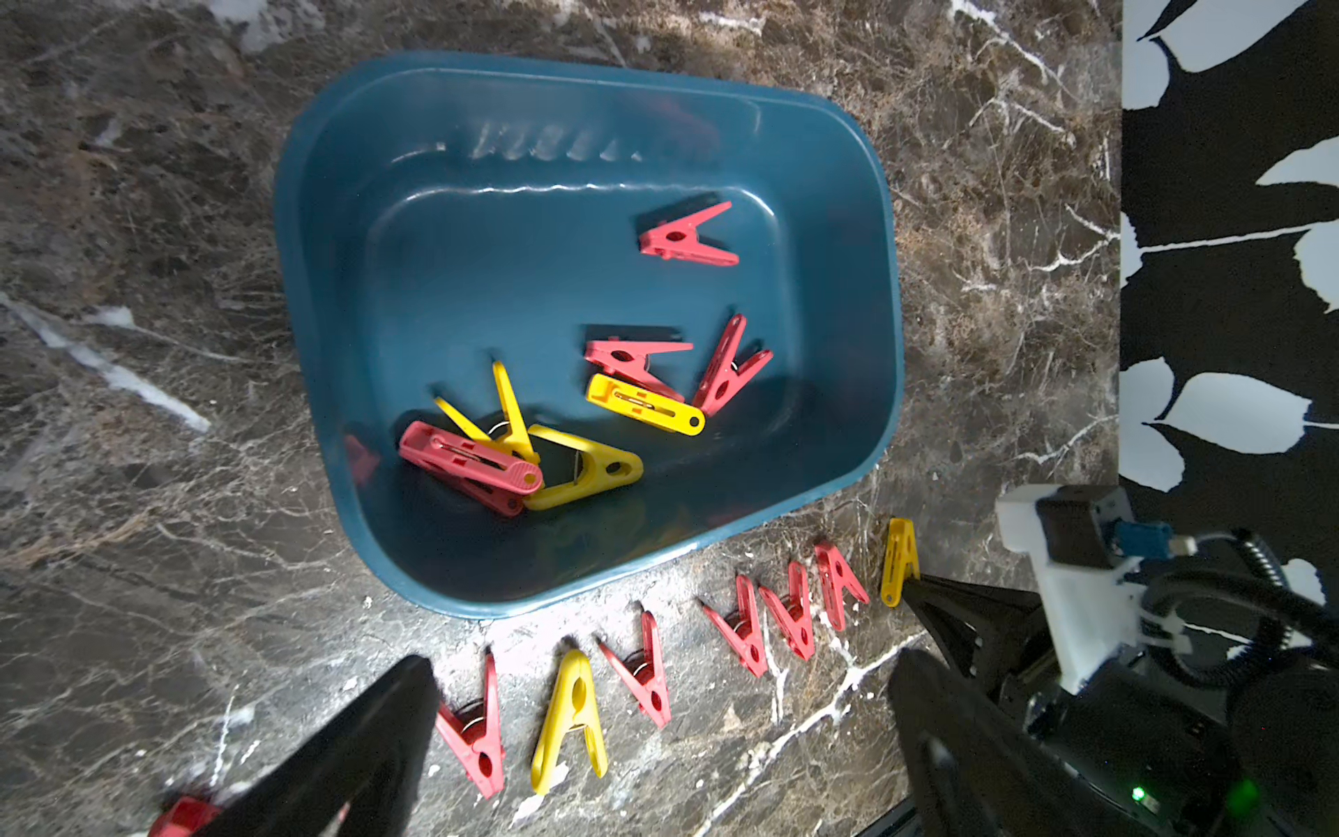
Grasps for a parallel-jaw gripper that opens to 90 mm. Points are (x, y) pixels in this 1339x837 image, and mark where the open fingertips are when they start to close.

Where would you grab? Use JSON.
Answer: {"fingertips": [[810, 525], [858, 620]]}

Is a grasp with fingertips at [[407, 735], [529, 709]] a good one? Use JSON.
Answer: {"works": true}

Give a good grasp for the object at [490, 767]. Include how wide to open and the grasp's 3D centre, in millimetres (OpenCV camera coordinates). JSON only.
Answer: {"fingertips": [[416, 739], [520, 705]], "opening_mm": 43, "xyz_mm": [-84, 132, 210]}

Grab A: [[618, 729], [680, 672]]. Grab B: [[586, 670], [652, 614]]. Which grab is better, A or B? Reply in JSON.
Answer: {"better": "A", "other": "blocked"}

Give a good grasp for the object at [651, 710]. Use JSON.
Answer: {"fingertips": [[612, 693], [667, 652]]}

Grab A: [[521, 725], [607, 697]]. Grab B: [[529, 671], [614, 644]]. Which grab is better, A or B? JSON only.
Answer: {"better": "A", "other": "blocked"}

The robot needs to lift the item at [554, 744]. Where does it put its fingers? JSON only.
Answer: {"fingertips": [[524, 722], [610, 700]]}

